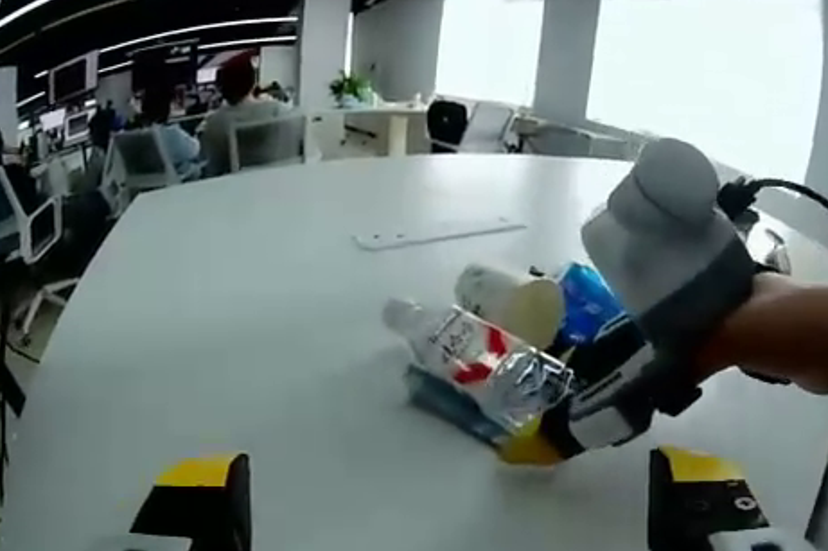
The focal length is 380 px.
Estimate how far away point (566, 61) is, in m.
2.608
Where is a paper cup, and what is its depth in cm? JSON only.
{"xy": [521, 302], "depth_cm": 28.4}
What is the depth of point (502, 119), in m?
2.503
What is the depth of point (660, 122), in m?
2.130
